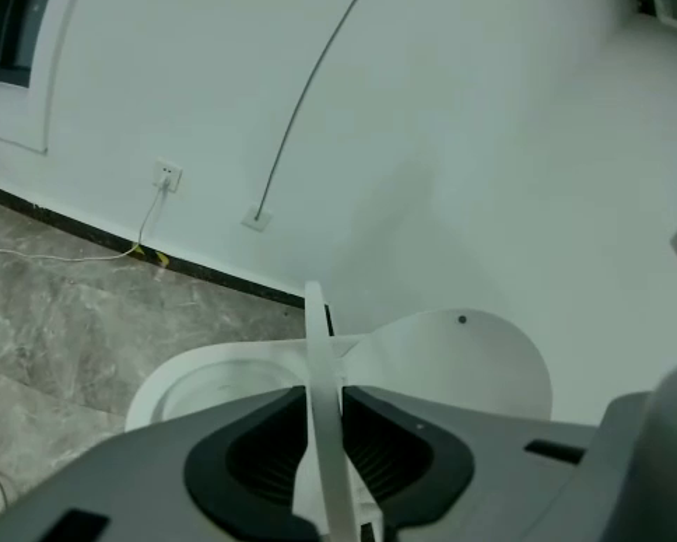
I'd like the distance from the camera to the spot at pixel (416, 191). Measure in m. 0.796 meters
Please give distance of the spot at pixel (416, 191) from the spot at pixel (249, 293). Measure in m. 0.870 meters
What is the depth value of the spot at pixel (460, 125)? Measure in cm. 61.8 centimeters
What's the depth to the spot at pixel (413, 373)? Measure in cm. 38.7 centimeters
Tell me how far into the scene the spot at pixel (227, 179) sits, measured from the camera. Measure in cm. 61.0 centimeters
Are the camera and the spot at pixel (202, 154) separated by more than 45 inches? no
